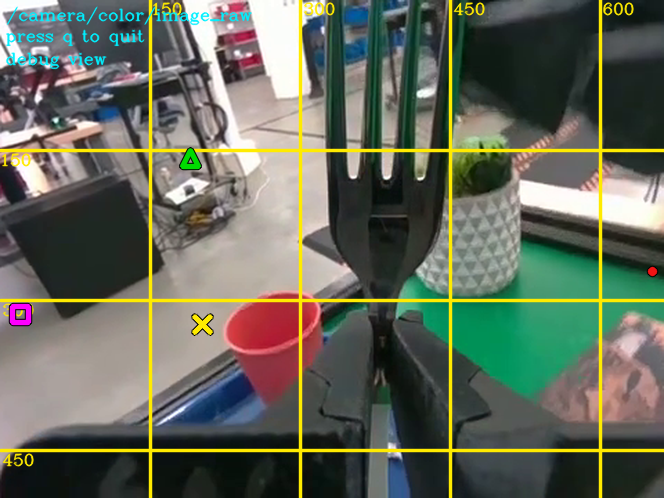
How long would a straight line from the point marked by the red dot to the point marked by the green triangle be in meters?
Around 4.02 metres, point to point.

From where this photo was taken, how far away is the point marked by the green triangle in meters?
About 4.09 metres.

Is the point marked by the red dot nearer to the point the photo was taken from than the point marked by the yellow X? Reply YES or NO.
YES

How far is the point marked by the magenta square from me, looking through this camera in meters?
About 2.88 metres.

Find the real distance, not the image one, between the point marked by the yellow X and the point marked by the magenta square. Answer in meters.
About 1.41 metres.

